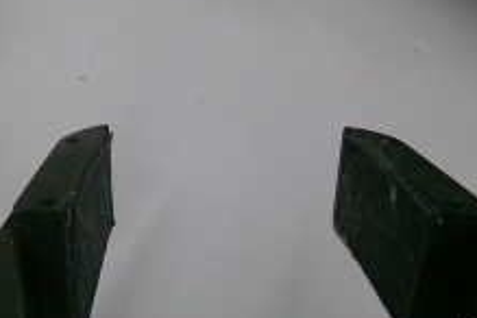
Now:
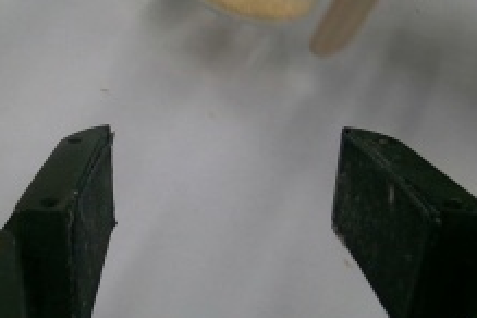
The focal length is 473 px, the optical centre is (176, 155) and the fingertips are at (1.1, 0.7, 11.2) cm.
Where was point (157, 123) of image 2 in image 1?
[143, 110]
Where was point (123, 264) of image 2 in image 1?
[120, 261]
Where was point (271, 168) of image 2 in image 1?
[267, 157]
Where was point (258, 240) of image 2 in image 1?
[256, 235]
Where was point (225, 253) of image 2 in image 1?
[222, 250]
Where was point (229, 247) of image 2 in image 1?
[226, 243]
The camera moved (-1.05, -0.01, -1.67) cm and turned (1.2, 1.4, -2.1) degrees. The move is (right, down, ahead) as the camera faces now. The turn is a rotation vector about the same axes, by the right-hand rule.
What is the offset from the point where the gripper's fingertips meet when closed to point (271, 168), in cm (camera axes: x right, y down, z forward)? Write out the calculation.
In image 1: (267, 157)
Lens distortion: small
With the camera's turn undone = (267, 157) rotated by (-1.2, -1.4, 2.1) degrees = (255, 170)
Parallax in x = 255 − 271 = -16 px
Pixels from centre = 255 − 176 = 79 px
Depth = (focal length × move right − pixels from centre × move ahead) ÷ parallax = (473 × (-1.05) − 79 × (-1.67)) ÷ (-16) = (-496.65 − (-131.93)) ÷ (-16) = -364.72 ÷ (-16) = 22.8 cm
Right of the camera = (x − centre x) × depth ÷ focal length = (271 − 176) × 22.8 ÷ 473 = 4.6 cm
Down from the camera = (y − centre y) × depth ÷ focal length = (168 − 155) × 22.8 ÷ 473 = 0.6 cm
Offset = (right, down, depth) − fingertips = (4.6, 0.6, 22.8) − (1.1, 0.7, 11.2) = (3.5, -0.1, 11.6) cm
Would closing now pinch that exact spot? no
